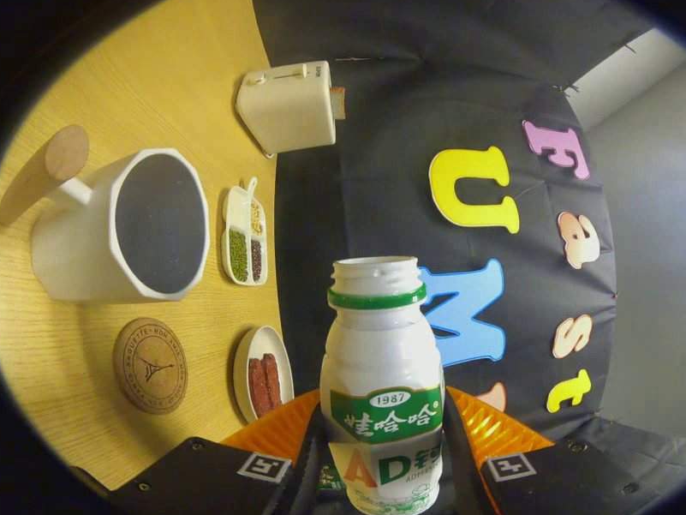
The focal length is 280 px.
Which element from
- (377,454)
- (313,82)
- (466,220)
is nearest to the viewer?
(377,454)

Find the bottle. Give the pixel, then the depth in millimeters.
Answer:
(381,390), 90 millimeters

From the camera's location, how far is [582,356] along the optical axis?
2.429 feet

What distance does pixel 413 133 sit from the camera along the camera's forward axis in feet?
2.921

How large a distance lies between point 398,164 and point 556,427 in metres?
1.356

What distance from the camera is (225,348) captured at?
0.343 meters

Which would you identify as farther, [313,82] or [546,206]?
[546,206]

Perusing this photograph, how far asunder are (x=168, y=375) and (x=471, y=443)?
0.248m

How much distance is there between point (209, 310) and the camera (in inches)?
12.93

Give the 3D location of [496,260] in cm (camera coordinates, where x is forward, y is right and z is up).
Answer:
(81.2, 49.1, -0.2)

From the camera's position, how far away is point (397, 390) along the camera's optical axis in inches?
3.54

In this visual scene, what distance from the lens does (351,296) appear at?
0.101 meters

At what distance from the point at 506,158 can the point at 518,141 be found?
141 mm

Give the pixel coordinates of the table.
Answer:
(163, 74)

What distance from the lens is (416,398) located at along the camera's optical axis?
0.090 meters

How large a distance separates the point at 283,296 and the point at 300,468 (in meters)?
0.753

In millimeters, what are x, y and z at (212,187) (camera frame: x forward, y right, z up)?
(394, -206, 127)

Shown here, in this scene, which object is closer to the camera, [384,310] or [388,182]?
[384,310]

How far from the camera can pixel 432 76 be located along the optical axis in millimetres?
925
